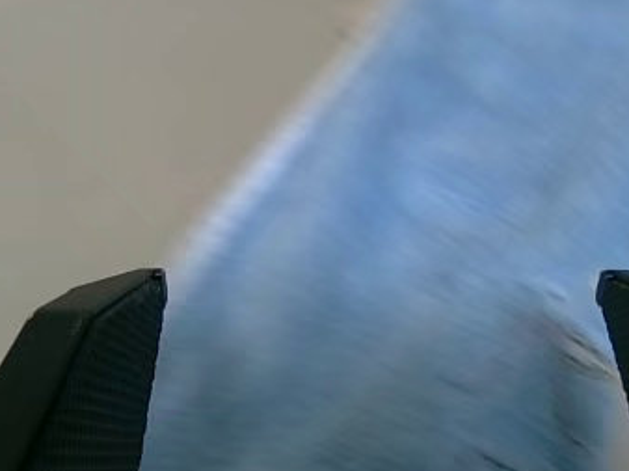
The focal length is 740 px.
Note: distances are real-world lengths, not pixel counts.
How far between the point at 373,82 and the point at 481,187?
0.050 meters

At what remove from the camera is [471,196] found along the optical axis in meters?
0.180

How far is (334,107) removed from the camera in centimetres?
20.5

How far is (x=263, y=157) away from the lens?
7.53 inches

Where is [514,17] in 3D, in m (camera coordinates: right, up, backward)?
(0.065, 0.071, -0.239)

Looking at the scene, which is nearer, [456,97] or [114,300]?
[114,300]

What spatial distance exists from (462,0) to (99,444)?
0.210 meters

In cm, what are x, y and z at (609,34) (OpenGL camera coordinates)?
(9.3, 6.4, -23.2)

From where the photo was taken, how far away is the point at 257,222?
17.2 cm

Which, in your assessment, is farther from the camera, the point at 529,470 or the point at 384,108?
the point at 384,108

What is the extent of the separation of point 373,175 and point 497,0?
3.97 inches

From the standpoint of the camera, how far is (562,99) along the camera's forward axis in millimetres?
210

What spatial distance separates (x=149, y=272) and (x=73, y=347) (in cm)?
2.9

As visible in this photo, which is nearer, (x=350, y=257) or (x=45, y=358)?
(x=45, y=358)

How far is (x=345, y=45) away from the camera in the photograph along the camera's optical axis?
0.229m

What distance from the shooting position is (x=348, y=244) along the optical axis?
16.6cm

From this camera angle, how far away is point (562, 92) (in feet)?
0.695

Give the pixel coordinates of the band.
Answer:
(490, 267)
